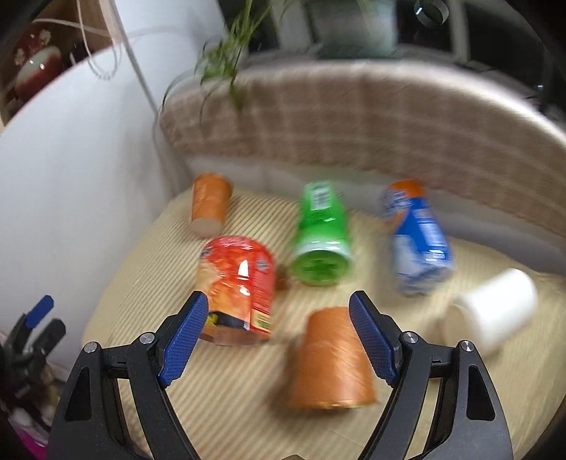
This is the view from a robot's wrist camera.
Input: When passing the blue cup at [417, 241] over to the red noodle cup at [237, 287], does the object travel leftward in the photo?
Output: yes
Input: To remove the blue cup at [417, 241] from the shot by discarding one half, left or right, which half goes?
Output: right
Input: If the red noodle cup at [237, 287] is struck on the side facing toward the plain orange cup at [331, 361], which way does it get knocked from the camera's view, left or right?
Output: left
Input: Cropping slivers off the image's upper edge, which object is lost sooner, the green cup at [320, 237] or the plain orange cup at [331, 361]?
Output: the green cup
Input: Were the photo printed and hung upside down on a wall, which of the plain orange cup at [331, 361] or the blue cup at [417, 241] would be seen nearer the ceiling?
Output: the plain orange cup
